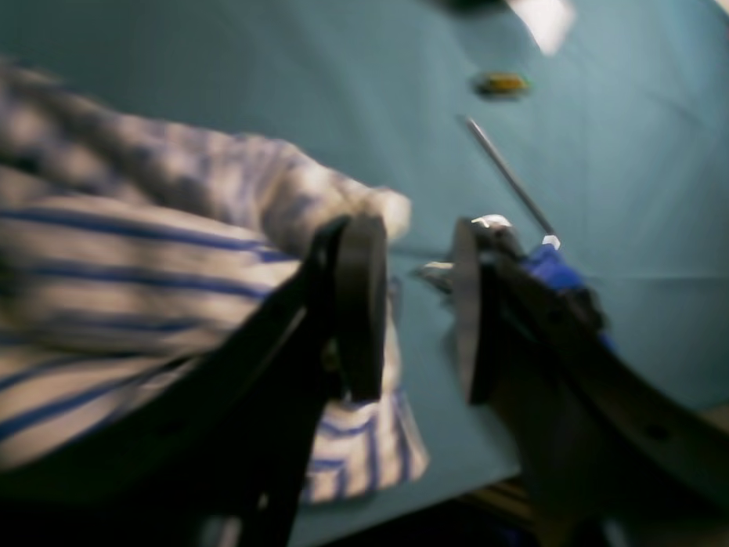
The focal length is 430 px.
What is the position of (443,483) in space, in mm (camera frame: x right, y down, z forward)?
(55, 145, 291)

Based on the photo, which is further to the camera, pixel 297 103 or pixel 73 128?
pixel 297 103

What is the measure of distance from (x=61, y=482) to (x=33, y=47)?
20.7 centimetres

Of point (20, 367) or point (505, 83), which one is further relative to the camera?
point (505, 83)

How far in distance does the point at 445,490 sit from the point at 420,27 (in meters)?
0.328

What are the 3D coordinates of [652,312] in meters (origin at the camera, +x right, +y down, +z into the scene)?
(0.334, 0.045, 0.460)

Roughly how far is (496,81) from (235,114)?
216mm

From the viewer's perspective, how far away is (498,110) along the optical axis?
1.133 ft

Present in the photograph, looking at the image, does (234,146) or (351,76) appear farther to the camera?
(351,76)

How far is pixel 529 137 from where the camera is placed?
365 mm

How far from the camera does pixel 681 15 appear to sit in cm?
55.2

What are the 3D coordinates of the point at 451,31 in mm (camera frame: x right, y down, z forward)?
(68, -186, 322)

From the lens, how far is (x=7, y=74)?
0.183 metres

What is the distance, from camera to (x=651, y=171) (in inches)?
18.90

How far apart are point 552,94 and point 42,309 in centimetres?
40.8

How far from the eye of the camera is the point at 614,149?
0.439m

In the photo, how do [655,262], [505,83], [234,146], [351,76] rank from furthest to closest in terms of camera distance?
[655,262]
[505,83]
[351,76]
[234,146]

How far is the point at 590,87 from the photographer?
421 millimetres

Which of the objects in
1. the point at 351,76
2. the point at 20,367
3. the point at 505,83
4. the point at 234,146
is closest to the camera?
the point at 20,367

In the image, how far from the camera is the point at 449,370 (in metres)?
0.299

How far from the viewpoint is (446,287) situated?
30.3 centimetres

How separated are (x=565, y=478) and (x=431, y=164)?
264 millimetres

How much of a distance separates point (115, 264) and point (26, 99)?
7.9 cm
